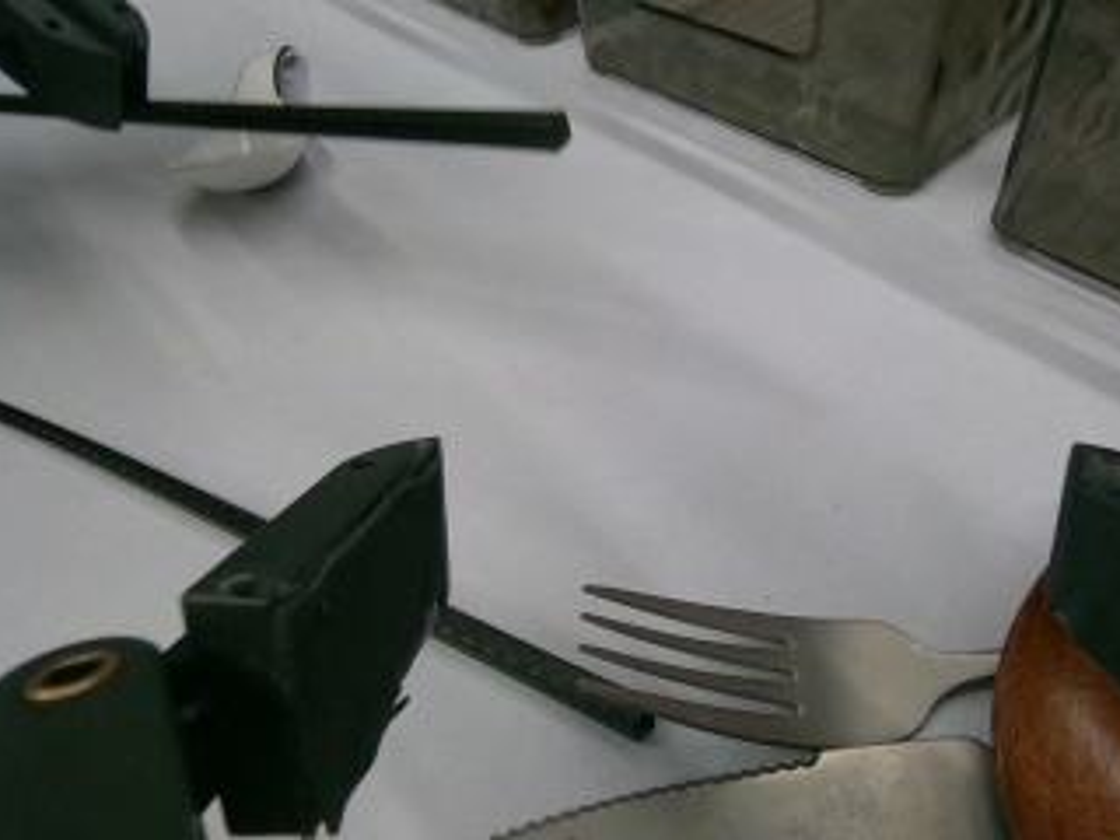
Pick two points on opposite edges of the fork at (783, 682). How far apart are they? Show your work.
Actual span: about 2.3 cm
Opposite edges: (776, 744), (792, 616)
Span in the image = sqrt((792 - 776)^2 + (744 - 616)^2) = 129 px
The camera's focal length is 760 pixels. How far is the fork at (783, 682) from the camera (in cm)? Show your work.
Distance = focal length * actual span / span in the image = 760 * 2.3 / 129 = 13.6 cm
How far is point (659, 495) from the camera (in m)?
0.163
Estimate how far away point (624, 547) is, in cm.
15.6
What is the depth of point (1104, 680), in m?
0.109
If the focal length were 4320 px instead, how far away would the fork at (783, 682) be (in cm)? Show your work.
Distance = focal length * actual span / span in the image = 4320 * 2.3 / 129 = 77.0 cm
